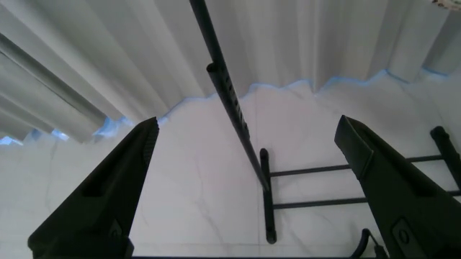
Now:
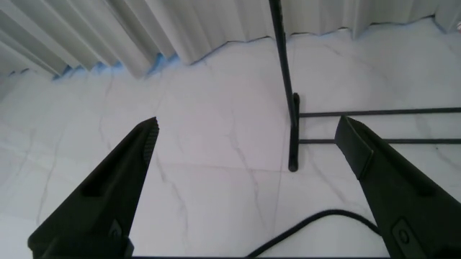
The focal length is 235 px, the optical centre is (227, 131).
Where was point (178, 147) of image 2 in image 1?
[142, 223]
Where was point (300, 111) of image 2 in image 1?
[271, 170]
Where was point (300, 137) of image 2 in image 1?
[274, 202]
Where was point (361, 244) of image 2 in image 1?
out of view
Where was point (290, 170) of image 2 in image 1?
[269, 241]
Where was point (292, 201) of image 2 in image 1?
out of view
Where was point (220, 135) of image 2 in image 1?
[188, 204]
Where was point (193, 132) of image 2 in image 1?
[157, 201]
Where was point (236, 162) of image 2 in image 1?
[209, 237]
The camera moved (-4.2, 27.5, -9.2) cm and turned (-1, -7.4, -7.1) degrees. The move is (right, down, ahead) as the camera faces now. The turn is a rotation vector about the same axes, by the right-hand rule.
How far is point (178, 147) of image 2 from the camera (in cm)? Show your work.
Same point in image 1: (142, 223)
Lens distortion: small
Corrected for the turn = (142, 223) rotated by (1, 7.4, 7.1) degrees = (165, 206)
Disparity in y = 206 - 147 = 59 px
Pixels from centre = 206 - 131 = 75 px
Depth = (focal length * move down - pixels from centre * move ahead) / disparity = (235 * 27.5 - 75 * (-9.2)) / 59 = (6462.5 - (-690)) / 59 = 7152.5 / 59 = 121.2 cm
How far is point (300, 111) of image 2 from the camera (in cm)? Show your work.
Same point in image 1: (271, 170)
Lens distortion: small
Corrected for the turn = (271, 170) rotated by (1, 7.4, 7.1) degrees = (298, 174)
Disparity in y = 174 - 111 = 63 px
Pixels from centre = 174 - 131 = 43 px
Depth = (focal length * move down - pixels from centre * move ahead) / disparity = (235 * 27.5 - 43 * (-9.2)) / 63 = (6462.5 - (-395.6)) / 63 = 6858.1 / 63 = 108.9 cm
